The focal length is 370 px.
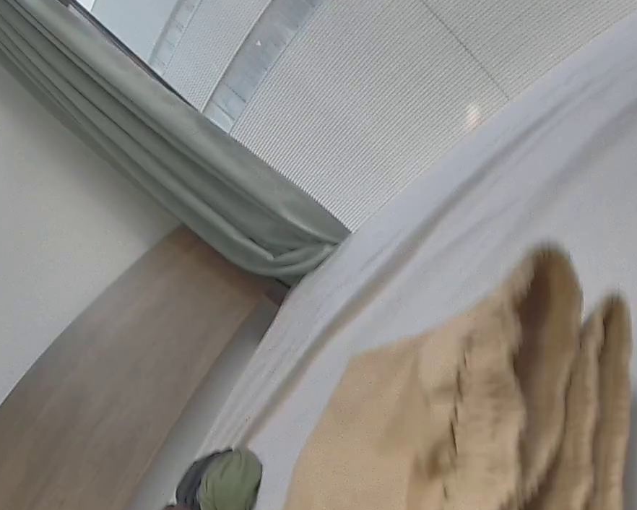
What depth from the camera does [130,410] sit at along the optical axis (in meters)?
0.934

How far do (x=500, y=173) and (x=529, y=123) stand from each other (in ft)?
0.533

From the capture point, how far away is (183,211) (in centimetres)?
134.8

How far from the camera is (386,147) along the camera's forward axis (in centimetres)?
117.3

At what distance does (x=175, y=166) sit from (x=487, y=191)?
1121mm

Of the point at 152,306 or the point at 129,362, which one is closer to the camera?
the point at 129,362

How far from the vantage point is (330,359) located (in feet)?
1.573

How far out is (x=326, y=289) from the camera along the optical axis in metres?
0.875

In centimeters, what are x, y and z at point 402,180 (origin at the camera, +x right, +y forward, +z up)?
(25.9, 120.2, 24.2)

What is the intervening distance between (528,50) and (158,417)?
139.0 cm

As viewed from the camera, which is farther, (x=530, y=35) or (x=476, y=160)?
(x=530, y=35)

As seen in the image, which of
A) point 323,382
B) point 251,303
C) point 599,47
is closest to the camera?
point 323,382

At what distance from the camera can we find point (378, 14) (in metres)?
1.012

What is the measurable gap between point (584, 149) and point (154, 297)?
118.3cm

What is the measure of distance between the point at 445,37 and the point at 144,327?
1166 mm

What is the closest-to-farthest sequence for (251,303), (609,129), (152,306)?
(609,129)
(152,306)
(251,303)

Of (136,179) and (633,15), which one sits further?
(136,179)

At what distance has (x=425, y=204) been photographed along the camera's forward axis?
2.265ft

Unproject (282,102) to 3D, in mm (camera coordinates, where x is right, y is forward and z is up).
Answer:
(-131, 1236, 486)

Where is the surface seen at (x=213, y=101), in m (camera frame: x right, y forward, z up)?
(-0.377, 1.329, 0.525)

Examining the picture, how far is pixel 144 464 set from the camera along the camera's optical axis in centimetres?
86.1

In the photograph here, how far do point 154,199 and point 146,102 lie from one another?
0.350m

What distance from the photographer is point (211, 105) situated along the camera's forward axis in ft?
4.383
